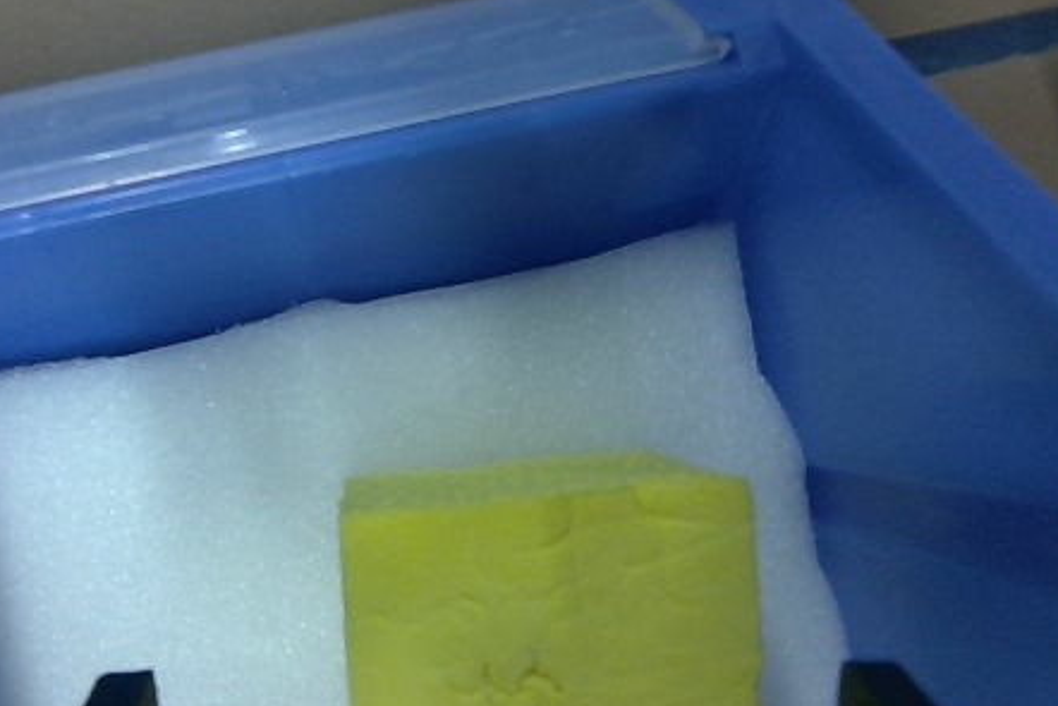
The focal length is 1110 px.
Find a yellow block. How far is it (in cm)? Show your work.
Location: (554, 611)
Endpoints: (352, 683), (760, 656)
Size in pixels = √((760 − 352)² + (683 − 656)²) = 409 px
True size ≈ 5.9 cm
Distance = focal length × true size ÷ size in pixels = 1110 × 5.9 ÷ 409 = 16.0 cm
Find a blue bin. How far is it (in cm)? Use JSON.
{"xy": [963, 353], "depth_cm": 15.3}
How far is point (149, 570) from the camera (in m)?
0.219
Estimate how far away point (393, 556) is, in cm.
16.1
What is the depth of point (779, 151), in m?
0.198
